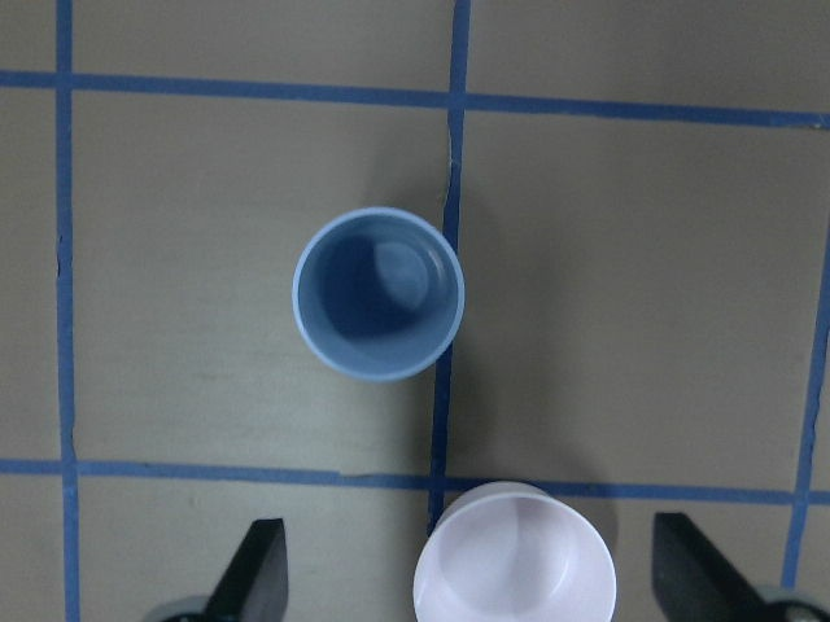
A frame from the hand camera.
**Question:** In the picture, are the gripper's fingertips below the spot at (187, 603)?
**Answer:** nope

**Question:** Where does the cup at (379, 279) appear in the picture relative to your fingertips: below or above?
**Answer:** above

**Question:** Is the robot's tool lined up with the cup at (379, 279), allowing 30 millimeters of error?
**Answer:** nope

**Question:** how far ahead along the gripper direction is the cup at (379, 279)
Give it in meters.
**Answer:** about 0.226 meters

